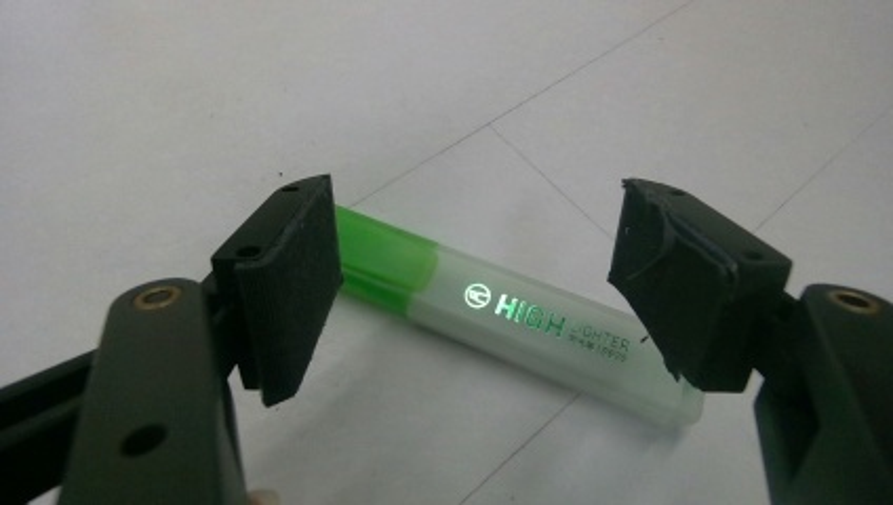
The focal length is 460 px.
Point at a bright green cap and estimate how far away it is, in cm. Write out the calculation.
Location: (388, 257)
Edges: (363, 297), (390, 226)
Apparent size = sqrt((390 - 363)**2 + (297 - 226)**2) = 76 px
Real size ~ 2.3 cm
Distance = focal length * real size / apparent size = 460 * 2.3 / 76 = 13.9 cm
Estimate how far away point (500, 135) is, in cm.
17.4
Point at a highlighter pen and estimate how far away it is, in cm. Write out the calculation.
Location: (533, 325)
Edges: (500, 357), (531, 281)
Apparent size = sqrt((531 - 500)**2 + (357 - 281)**2) = 82 px
Real size ~ 2.3 cm
Distance = focal length * real size / apparent size = 460 * 2.3 / 82 = 12.9 cm
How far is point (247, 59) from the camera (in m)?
0.192
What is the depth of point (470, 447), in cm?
12.2
